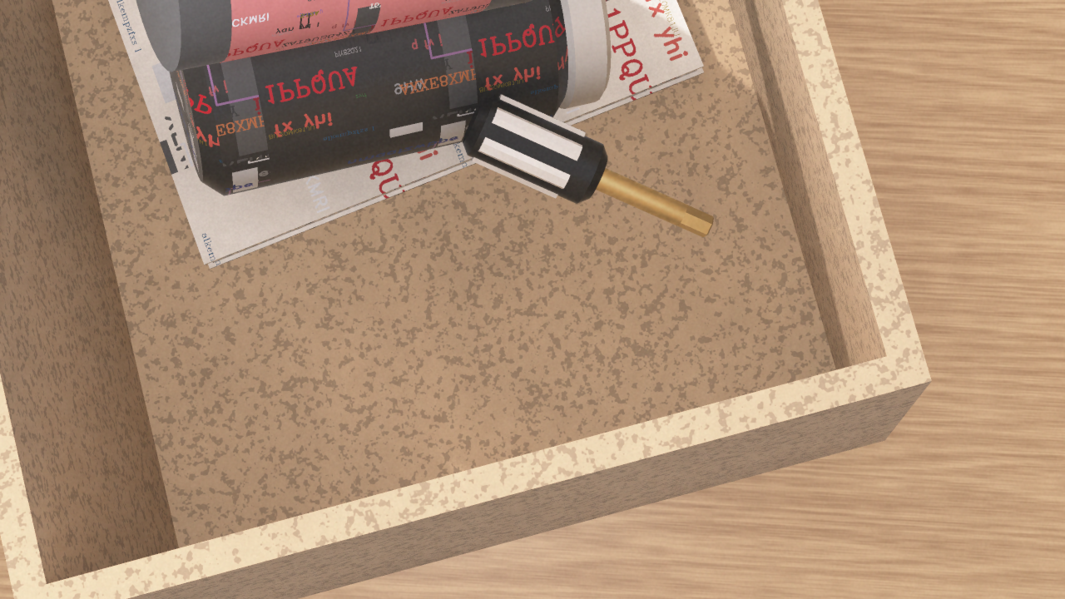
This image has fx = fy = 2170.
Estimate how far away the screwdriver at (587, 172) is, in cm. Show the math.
Actual size ≈ 8.7 cm
Opposite edges: (470, 120), (710, 227)
Size in pixels = √((710 − 470)² + (227 − 120)²) = 263 px
Distance = focal length × actual size ÷ size in pixels = 2170 × 8.7 ÷ 263 = 71.8 cm
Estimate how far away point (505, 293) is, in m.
0.775
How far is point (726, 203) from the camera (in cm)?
77.4
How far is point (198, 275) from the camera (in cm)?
78.6
